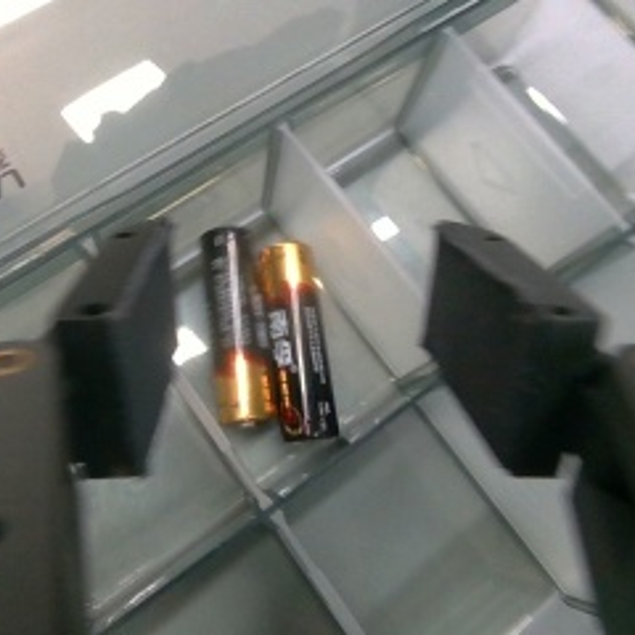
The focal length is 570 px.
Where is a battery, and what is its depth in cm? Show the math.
Pixel: (287, 279)
Edge pixels: (283, 245), (310, 436)
Size in pixels = √((310 - 283)² + (436 - 245)²) = 193 px
Actual size ≈ 4.7 cm
Depth = focal length · actual size / size in pixels = 570 · 4.7 / 193 = 13.9 cm
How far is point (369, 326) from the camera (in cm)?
14.7
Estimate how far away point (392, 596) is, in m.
0.136
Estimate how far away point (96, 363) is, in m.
0.077
